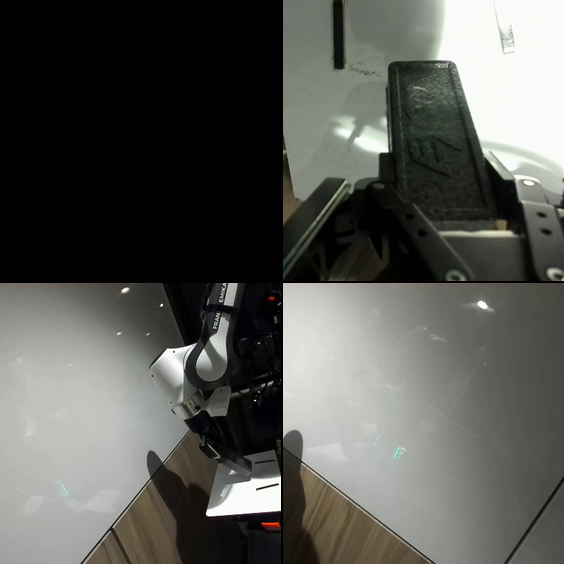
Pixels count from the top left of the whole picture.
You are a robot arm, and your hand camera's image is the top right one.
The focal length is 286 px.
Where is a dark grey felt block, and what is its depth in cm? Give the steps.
Location: (434, 113)
Edges: (391, 158), (477, 136)
Size in pixels = √((477 − 391)² + (158 − 136)²) = 89 px
Physical size ≈ 5.0 cm
Distance = focal length × physical size ÷ size in pixels = 286 × 5.0 ÷ 89 = 16.1 cm
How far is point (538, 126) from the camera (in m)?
0.237
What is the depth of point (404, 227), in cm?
8.9
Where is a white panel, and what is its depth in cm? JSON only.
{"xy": [317, 117], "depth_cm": 28.2}
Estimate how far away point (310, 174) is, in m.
0.297
